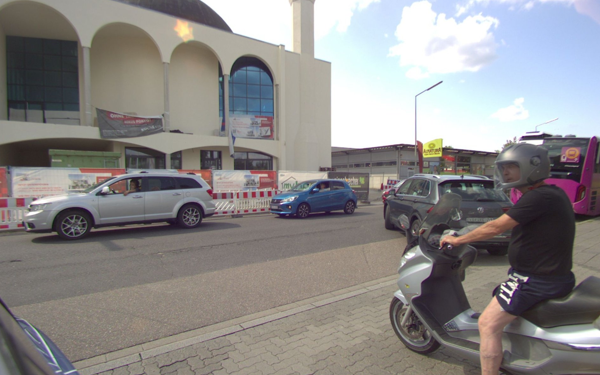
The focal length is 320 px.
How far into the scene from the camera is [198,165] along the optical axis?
75.2 feet

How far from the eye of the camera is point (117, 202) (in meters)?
8.25

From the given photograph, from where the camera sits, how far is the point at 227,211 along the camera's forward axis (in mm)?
15952

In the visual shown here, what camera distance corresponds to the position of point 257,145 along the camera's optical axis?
78.5 ft

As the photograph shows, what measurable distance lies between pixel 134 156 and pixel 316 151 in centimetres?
1461

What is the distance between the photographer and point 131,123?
1904cm

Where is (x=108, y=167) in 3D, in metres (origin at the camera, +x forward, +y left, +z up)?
(13.71, 8.40, 0.87)

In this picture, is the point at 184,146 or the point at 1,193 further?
the point at 184,146

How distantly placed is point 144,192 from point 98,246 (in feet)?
6.90

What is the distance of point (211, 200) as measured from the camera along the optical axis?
9905 millimetres

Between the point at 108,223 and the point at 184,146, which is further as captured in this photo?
the point at 184,146

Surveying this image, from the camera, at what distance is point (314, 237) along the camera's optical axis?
814cm

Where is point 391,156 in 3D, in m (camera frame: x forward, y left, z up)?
(34.47, -9.92, 3.26)

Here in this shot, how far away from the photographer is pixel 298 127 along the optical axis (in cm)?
2667

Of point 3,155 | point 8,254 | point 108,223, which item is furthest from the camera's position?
point 3,155

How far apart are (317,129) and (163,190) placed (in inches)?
758

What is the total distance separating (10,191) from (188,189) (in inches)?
250

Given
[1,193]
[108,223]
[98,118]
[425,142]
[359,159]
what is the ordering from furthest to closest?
[359,159]
[425,142]
[98,118]
[1,193]
[108,223]

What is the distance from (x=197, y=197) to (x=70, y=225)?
322 cm

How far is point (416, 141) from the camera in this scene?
32.6 metres

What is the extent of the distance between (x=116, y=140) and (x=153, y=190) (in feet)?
39.7

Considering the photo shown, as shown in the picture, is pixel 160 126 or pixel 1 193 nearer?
pixel 1 193

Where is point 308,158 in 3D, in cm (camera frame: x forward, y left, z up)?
(2639, -69, 235)
